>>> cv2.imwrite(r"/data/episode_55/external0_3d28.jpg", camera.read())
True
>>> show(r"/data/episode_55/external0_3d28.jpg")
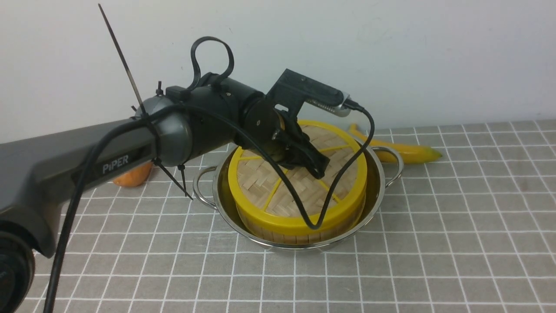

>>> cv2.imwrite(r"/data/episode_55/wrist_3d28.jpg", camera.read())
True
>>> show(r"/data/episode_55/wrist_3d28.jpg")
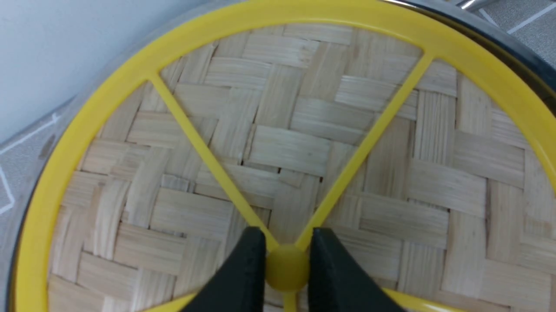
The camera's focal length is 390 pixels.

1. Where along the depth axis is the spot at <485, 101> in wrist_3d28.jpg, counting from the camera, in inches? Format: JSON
{"result_in": 5.3}
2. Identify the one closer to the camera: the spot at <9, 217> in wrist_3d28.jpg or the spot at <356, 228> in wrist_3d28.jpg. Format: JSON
{"result": "spot at <356, 228> in wrist_3d28.jpg"}
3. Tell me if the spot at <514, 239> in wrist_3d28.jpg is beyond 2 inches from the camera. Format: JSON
{"result": true}
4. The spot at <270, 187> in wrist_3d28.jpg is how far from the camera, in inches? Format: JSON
{"result_in": 5.0}
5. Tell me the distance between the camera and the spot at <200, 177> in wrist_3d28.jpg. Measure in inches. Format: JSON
{"result_in": 5.1}
